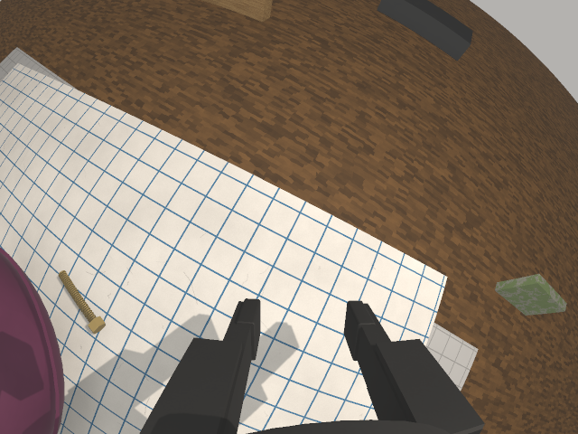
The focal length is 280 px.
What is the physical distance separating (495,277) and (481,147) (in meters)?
0.793

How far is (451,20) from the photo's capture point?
5.163ft

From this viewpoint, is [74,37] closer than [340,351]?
No

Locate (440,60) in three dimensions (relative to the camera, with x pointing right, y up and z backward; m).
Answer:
(1.108, 1.157, -1.637)

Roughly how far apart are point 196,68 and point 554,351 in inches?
108.12

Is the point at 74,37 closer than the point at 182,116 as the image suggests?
No

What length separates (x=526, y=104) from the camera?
1.761 metres

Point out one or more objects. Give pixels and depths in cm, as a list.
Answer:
- bolt [81,303]: 16.3 cm
- bowl [13,337]: 14.2 cm

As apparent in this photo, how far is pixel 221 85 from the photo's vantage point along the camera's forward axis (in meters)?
1.239

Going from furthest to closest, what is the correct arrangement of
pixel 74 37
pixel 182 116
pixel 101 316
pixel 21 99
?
pixel 74 37
pixel 182 116
pixel 21 99
pixel 101 316

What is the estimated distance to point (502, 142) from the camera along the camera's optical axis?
1.485 m

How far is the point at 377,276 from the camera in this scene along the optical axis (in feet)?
0.701

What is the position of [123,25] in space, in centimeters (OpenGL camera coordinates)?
(-108.7, 124.2, -131.2)

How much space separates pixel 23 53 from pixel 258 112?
104.6 centimetres

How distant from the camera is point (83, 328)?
165 mm

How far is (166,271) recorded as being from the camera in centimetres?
19.0

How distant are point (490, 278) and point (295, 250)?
1418 mm

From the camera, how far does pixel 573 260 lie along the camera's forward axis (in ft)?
4.352
